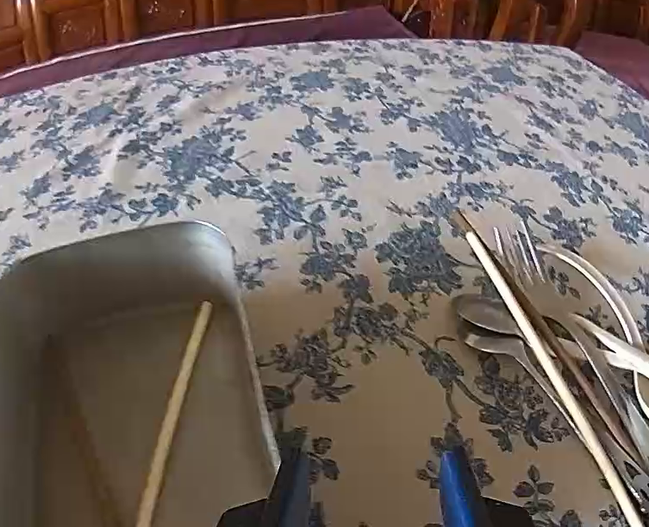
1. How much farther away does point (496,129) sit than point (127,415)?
Around 23.4 cm.
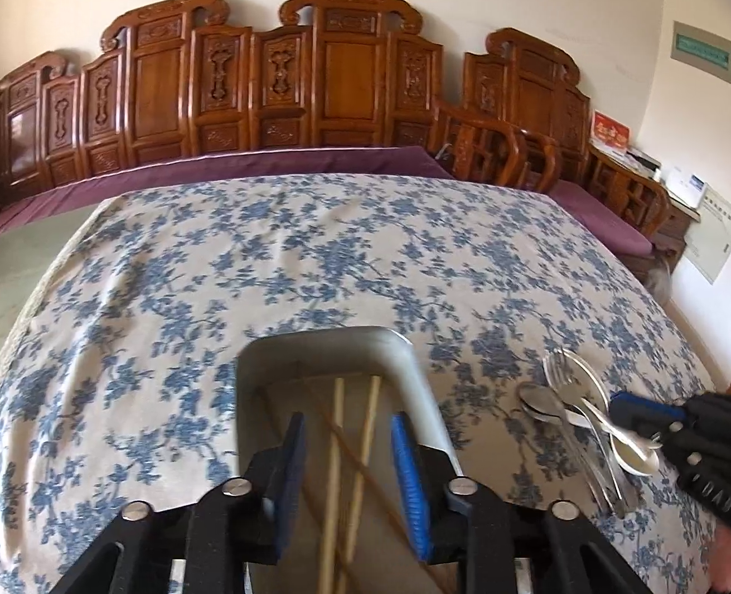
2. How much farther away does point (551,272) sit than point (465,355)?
Around 14.5 cm.
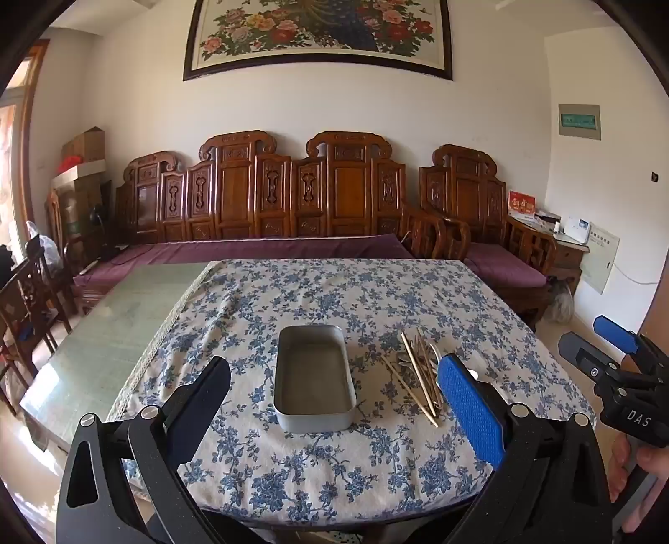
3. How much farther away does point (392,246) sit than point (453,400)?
Around 128.2 cm.
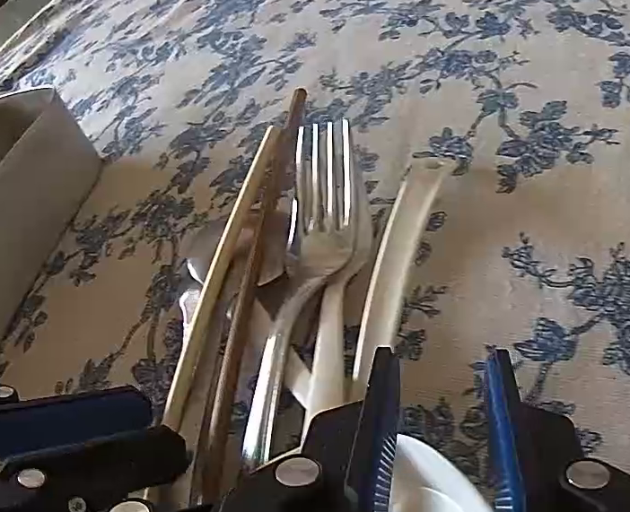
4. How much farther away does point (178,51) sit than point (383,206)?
Around 15.7 cm.
